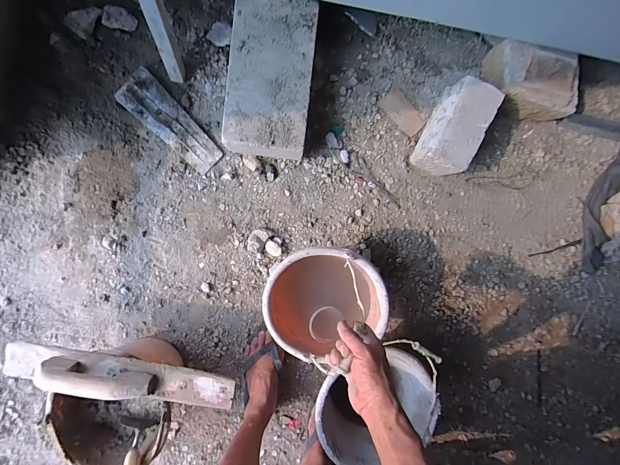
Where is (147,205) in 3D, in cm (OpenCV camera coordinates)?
(-44.3, -7.3, 80.7)

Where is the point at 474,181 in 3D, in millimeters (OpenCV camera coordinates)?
(485, -149, 872)

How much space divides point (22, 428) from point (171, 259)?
25.07 inches

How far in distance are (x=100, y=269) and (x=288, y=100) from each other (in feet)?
2.225

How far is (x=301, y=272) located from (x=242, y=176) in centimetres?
31.3

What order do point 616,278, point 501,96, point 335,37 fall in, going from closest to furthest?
point 501,96 < point 335,37 < point 616,278

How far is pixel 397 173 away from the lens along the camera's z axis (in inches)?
33.26

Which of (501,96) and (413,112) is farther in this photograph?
(413,112)

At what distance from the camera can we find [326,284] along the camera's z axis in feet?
2.436

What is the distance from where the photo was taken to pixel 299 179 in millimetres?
826

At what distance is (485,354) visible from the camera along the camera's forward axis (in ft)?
2.976

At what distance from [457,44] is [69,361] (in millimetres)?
1239

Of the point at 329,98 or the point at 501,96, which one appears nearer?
the point at 501,96

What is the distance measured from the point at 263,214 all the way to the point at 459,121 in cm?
54.7

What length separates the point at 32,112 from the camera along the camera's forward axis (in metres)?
0.755

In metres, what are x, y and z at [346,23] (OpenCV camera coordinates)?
(0.098, -0.567, 0.803)

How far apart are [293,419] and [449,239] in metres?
0.698

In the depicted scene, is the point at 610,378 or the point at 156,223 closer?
the point at 156,223

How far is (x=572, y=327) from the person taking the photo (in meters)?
0.909

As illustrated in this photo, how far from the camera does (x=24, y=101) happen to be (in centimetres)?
74.3

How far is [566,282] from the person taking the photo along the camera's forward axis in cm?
88.9

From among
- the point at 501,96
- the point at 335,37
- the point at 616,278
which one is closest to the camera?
the point at 501,96

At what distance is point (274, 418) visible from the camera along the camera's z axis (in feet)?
2.823
